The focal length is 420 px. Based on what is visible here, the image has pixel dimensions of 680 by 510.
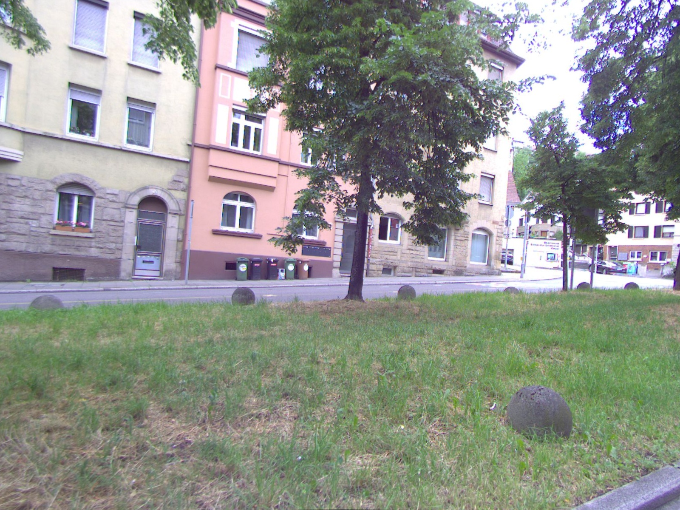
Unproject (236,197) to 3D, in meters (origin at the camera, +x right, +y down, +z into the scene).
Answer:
(-4.51, -2.38, 18.18)

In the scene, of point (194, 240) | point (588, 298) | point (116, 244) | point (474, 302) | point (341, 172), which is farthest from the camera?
point (194, 240)

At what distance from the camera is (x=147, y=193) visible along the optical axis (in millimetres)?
16538

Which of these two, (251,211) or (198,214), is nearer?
(198,214)

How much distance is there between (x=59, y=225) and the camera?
14921 millimetres

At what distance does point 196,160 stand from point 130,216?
10.9 ft

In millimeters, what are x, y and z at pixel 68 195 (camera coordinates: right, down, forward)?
(-10017, -2095, 15557)

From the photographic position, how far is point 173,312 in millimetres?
6792

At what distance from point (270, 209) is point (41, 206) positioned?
835cm

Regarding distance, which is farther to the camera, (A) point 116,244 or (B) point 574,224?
(A) point 116,244

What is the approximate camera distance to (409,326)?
615cm

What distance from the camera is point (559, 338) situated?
592cm

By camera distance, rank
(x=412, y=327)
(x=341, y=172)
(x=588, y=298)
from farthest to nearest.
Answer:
(x=588, y=298) > (x=341, y=172) > (x=412, y=327)

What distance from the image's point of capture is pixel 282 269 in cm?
1850

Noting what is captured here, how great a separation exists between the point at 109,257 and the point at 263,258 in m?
5.94

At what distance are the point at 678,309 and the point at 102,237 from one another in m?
17.6

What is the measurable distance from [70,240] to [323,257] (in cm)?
1014

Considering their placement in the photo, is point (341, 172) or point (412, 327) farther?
point (341, 172)

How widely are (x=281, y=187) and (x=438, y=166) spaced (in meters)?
11.5

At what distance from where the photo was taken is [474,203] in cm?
2506

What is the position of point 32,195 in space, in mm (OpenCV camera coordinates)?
(-10582, -1968, 14551)

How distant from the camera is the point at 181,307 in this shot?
711cm

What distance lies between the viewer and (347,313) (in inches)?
273
